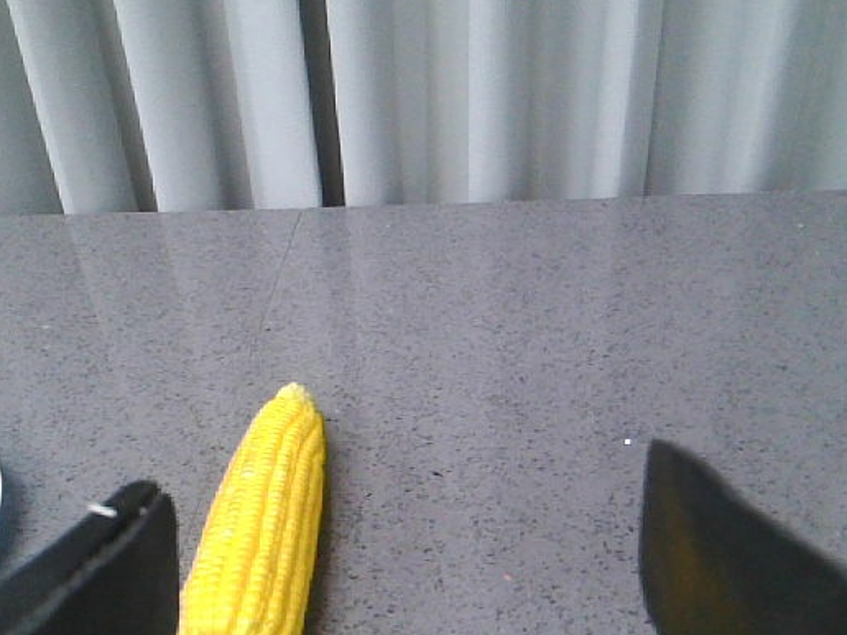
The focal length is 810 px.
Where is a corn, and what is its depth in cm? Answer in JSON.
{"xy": [244, 597], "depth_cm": 31.1}
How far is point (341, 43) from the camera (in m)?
0.682
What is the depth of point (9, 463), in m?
0.457
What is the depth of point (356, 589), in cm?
36.9
